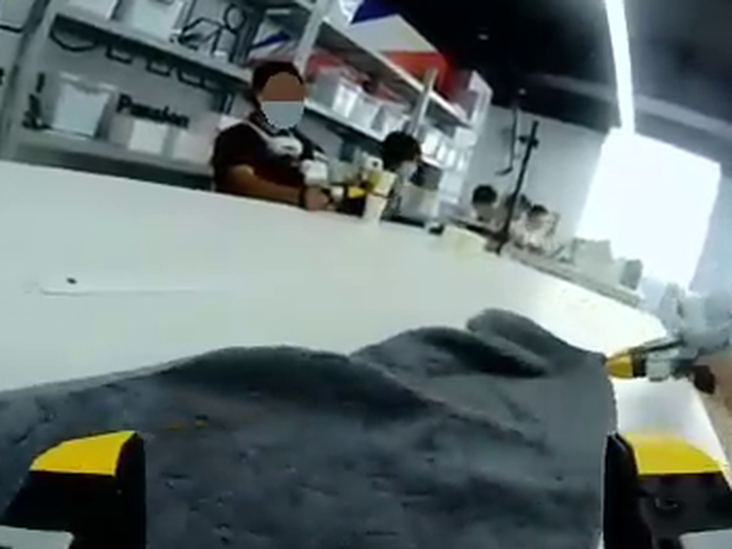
### What's the range from the camera to the dark grey fluffy towel located at x=366, y=476, in metres?
0.22

### What's the range from the camera to the spot at pixel x=283, y=89, in metres?
1.78

### What's the range from the camera to the spot at pixel x=399, y=96, in metres?
4.31

### What's the range from the camera to the spot at pixel x=55, y=161, in metres?
2.01

### What's the range from the camera to the spot at pixel x=688, y=271, in metres?
4.78

### What's the range from the camera to the spot at pixel x=469, y=467, in metres?
0.25

### Tell me the distance from the viewpoint to the spot at pixel x=387, y=245. [metres]
1.17

